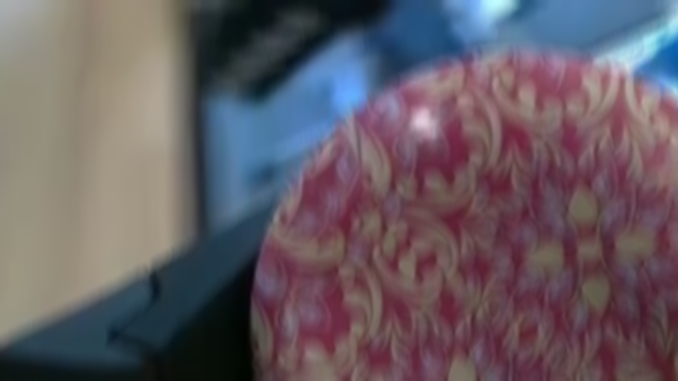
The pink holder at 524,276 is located 3.4 centimetres from the end effector's fingertips.
